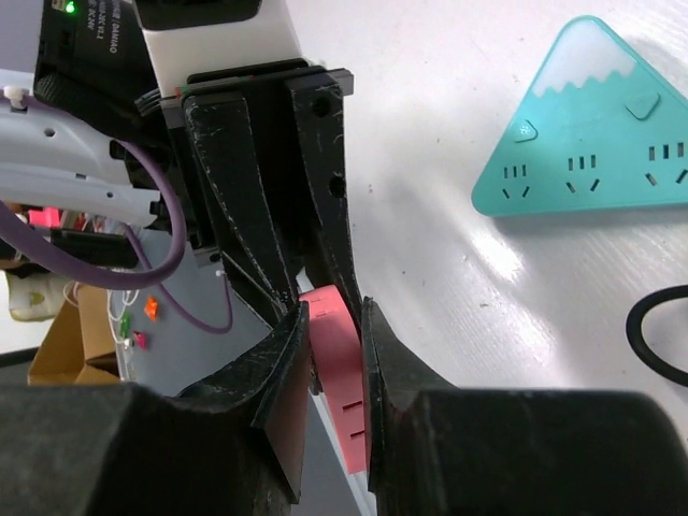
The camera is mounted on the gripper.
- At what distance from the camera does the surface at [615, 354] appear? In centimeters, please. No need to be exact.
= 26
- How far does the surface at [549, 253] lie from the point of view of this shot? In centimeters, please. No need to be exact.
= 30
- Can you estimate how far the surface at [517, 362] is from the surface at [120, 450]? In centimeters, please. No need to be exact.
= 31
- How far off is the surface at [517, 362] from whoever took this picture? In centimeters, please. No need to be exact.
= 30
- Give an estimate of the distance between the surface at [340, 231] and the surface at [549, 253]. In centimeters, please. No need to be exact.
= 19
